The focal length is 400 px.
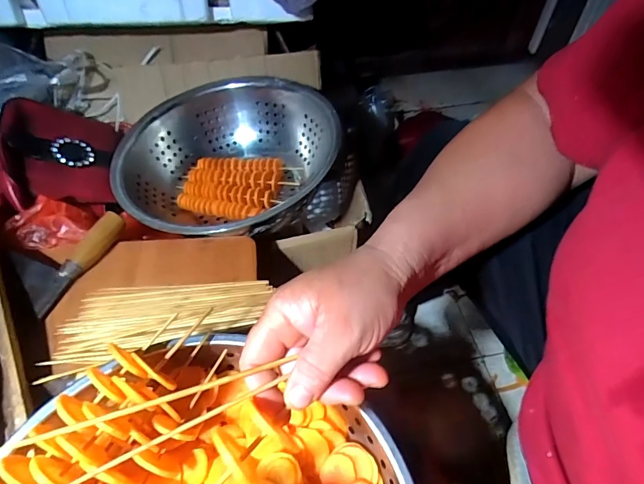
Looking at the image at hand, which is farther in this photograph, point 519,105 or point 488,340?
point 488,340

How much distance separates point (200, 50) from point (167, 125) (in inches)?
6.42

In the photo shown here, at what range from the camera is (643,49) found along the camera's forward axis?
0.762 ft

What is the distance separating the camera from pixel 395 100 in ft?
4.300

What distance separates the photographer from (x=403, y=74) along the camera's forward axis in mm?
1395

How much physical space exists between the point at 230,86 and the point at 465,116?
787 millimetres

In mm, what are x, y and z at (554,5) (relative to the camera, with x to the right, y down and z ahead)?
(770, -777, 1355)

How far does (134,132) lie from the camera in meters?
0.692

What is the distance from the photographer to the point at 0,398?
0.378 m

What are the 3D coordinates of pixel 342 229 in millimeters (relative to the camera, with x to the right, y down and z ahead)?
(35, -19, 662)

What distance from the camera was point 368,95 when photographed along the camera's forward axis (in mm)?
1135

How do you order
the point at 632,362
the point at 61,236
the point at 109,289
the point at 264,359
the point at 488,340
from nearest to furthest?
the point at 632,362
the point at 264,359
the point at 109,289
the point at 61,236
the point at 488,340

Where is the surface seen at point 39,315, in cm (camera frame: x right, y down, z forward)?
(-33.3, 8.8, 46.8)

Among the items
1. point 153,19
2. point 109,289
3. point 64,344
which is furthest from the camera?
point 153,19

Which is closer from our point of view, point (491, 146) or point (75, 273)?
point (491, 146)

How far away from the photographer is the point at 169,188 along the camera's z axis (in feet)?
2.395

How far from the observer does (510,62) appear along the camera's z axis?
146.7cm

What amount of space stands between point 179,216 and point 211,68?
287mm

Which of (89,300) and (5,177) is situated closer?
(89,300)

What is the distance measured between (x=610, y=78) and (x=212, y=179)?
61.6 cm

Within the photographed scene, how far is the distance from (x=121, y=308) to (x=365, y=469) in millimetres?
342

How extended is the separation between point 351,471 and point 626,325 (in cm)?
23.5

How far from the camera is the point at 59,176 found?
607mm
